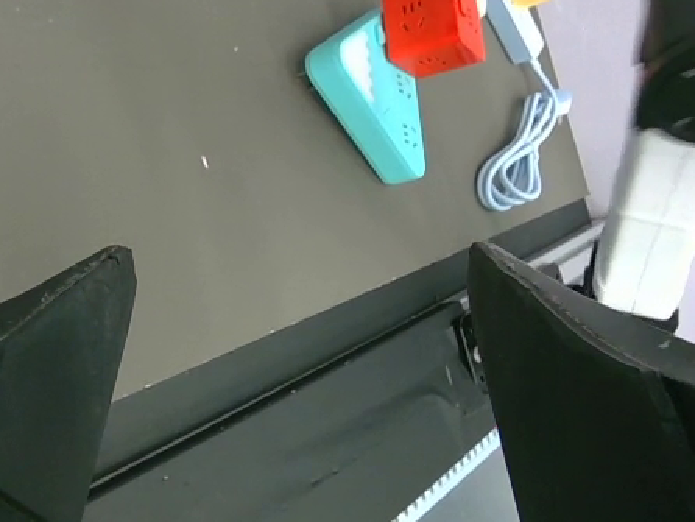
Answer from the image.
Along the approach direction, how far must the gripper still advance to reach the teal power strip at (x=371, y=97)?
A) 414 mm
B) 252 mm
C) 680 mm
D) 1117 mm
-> B)
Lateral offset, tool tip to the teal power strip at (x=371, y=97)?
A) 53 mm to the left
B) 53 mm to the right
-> B)
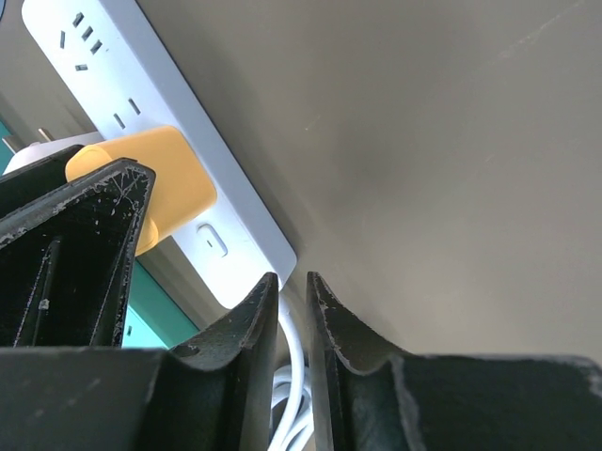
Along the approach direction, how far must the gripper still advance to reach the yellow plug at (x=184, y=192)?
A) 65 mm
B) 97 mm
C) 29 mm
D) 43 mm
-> C)
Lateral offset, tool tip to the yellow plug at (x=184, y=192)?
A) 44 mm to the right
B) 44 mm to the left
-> B)
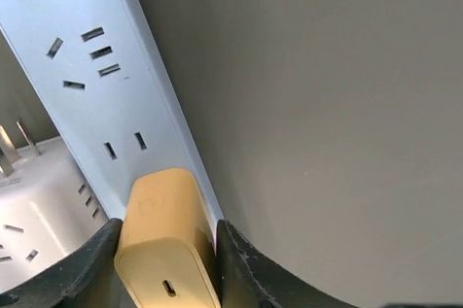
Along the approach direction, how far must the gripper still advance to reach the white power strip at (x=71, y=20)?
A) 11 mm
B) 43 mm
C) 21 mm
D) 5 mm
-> B)
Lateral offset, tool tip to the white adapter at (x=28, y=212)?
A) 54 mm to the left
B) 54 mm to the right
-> A)
